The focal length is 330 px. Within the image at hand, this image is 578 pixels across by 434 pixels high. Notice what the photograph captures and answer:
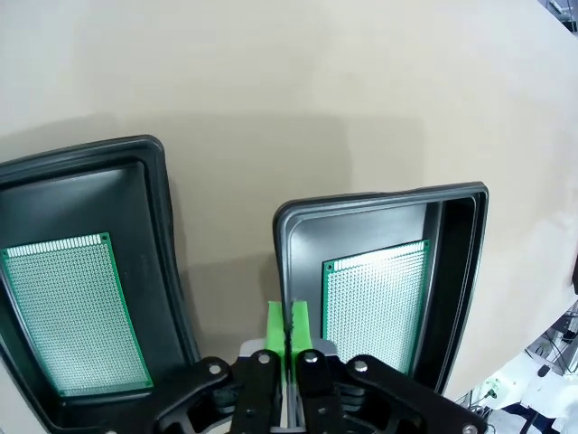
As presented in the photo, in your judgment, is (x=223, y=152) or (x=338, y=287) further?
(x=223, y=152)

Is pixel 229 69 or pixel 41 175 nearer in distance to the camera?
pixel 41 175

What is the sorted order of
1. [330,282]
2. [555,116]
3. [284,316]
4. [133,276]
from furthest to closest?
[555,116]
[133,276]
[330,282]
[284,316]

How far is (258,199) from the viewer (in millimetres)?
206

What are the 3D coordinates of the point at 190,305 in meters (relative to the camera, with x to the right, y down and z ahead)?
(-0.066, 0.056, 0.204)

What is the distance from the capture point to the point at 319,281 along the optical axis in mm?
159

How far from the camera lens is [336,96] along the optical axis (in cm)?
20.9

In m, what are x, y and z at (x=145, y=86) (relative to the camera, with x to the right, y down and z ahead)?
(-0.082, -0.077, 0.162)

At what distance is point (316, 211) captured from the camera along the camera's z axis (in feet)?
0.403

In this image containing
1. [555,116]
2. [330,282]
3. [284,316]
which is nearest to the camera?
[284,316]

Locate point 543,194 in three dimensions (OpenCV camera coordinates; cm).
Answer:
(35.6, -3.7, 35.8)

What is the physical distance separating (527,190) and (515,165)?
5.5cm

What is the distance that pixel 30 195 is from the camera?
5.69 inches

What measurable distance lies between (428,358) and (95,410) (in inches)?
9.62

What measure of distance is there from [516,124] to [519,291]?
247mm

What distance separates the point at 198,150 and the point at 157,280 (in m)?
0.083

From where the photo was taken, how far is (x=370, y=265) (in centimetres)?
16.5

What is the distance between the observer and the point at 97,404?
0.604 feet

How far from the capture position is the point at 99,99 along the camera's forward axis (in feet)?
0.504

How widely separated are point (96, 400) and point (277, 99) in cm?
25.1

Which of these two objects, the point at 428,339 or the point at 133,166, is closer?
the point at 133,166

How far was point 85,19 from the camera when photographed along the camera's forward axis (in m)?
0.136

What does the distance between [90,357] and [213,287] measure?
0.104m
